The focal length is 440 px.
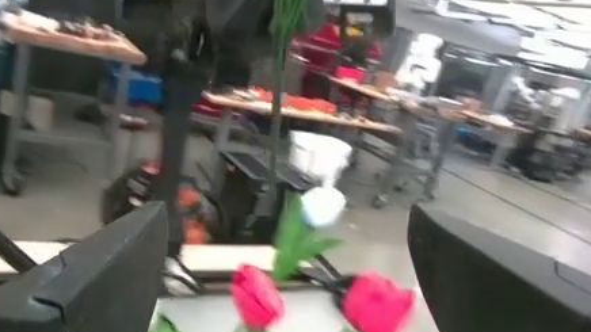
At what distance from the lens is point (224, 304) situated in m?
0.756

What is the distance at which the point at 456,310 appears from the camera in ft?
0.294

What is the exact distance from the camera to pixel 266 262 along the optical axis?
36.57 inches

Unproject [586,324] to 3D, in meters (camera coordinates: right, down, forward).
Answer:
(0.037, 0.020, 0.062)

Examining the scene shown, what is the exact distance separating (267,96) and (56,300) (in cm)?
343.5

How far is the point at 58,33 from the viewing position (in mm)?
2269

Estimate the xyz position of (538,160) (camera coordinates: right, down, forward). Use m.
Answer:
(3.046, -0.079, 5.874)

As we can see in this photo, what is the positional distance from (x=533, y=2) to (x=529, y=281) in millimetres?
6010

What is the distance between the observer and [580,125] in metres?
5.561

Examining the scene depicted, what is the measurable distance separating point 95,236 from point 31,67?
2.785 m

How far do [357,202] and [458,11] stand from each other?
274.2 cm

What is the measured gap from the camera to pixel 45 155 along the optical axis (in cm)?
297.2

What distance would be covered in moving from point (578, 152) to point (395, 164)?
3.002m

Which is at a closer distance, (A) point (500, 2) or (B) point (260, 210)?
(B) point (260, 210)

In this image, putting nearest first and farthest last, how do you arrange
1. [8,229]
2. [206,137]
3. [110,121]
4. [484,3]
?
1. [8,229]
2. [110,121]
3. [206,137]
4. [484,3]

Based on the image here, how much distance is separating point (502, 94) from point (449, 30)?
1.051 meters

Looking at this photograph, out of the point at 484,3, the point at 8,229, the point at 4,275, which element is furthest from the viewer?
the point at 484,3

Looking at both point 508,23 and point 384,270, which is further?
point 508,23

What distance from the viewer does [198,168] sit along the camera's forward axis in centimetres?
339.0

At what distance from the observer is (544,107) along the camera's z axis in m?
5.612

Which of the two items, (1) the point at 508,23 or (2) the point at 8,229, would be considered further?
(1) the point at 508,23

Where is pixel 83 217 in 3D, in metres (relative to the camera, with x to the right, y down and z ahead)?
(-1.219, 0.298, 2.401)

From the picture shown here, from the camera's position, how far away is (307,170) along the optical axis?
300.1 centimetres
